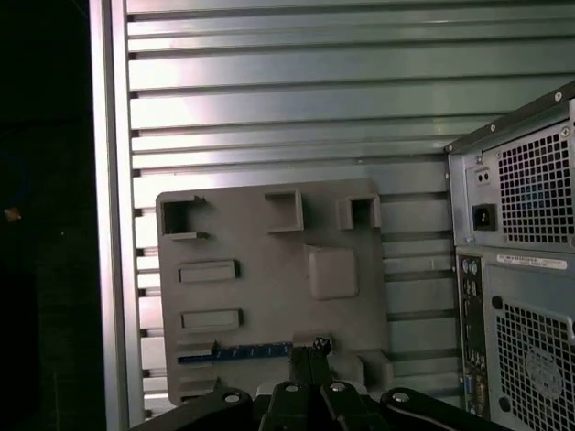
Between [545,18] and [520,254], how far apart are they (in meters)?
0.282

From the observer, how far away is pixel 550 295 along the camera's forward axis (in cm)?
23.3

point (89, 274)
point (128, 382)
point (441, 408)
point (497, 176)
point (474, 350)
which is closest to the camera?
point (441, 408)

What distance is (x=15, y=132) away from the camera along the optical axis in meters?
1.173

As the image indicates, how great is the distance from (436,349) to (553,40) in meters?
0.343

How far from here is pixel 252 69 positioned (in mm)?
369

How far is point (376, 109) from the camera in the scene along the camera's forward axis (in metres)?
0.371

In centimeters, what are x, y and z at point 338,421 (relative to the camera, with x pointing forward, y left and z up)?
(9.0, -1.3, -5.2)

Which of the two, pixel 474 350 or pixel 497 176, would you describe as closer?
pixel 497 176

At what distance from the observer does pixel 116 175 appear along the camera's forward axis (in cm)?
36.3

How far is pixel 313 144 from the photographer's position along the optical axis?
0.368 meters

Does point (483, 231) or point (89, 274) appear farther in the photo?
point (89, 274)

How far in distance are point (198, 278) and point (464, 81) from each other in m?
0.335

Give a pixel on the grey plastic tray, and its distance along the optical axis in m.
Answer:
[268,299], 0.352 m

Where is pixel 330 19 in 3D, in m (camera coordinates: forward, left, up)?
(0.374, -0.045, 0.202)

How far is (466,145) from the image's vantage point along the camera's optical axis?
0.326 m

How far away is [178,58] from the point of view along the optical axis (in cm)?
36.9

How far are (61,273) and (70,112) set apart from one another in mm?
525
